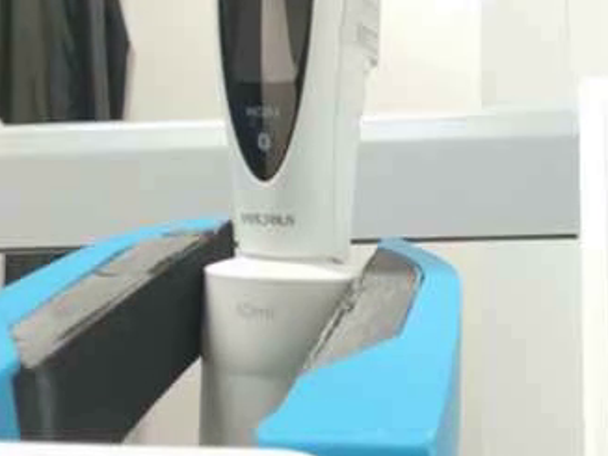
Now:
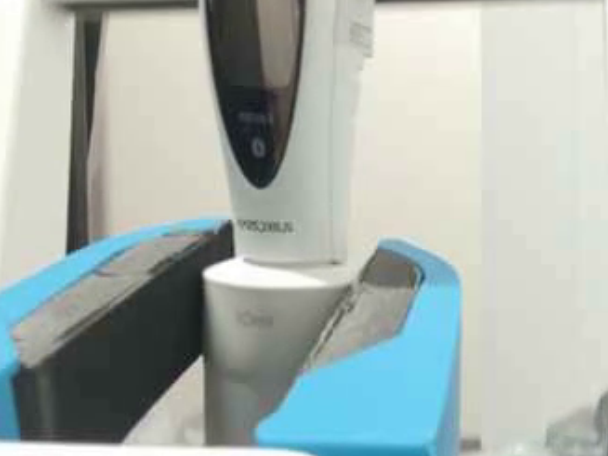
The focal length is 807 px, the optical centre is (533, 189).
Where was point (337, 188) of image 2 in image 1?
moved
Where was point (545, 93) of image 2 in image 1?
[544, 254]
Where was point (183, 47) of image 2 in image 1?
[207, 101]
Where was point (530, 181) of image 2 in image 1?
[531, 342]
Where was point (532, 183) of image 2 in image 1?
[533, 345]
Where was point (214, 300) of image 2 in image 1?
moved
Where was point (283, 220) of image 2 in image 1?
moved
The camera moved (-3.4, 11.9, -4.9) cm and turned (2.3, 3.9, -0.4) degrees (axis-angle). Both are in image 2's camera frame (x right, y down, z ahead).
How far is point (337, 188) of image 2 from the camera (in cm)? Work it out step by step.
Same point in image 1: it moved, so can't triangulate
Depth ≈ 12.6 cm
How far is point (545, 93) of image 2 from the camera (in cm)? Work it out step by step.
Same point in image 1: (544, 254)
Lens distortion: small
With the camera's turn undone = (544, 254) rotated by (-2.3, -3.9, 0.4) degrees = (488, 287)
Parallax in y = 287 − 93 = 194 px
Pixels from centre = 287 − 189 = 98 px
Depth = (focal length × move down − pixels from centre × move ahead) ÷ parallax = (807 × 11.9 − 98 × (-4.9)) ÷ 194 = (9603.3 − (-480.2)) ÷ 194 = 10083.5 ÷ 194 = 52.0 cm
